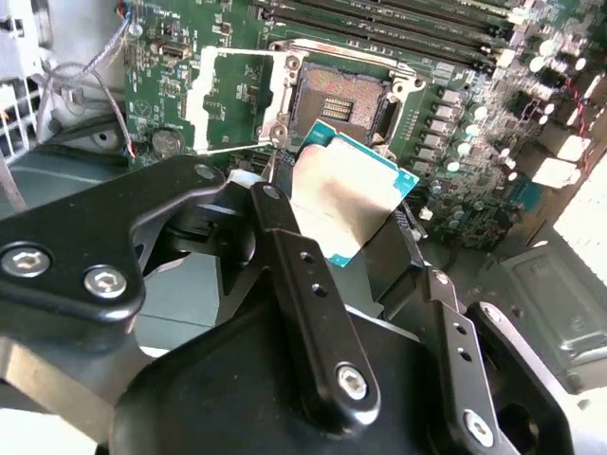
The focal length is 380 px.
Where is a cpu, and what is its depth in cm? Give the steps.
Position in the image: (353, 183)
Endpoints: (293, 170), (382, 224)
Size in the image = sqrt((382 - 293)^2 + (224 - 170)^2) = 104 px
Real size: about 4.3 cm
Depth = focal length * real size / size in the image = 380 * 4.3 / 104 = 15.7 cm
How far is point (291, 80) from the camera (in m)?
0.243
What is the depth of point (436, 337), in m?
0.091
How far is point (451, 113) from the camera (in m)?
0.253
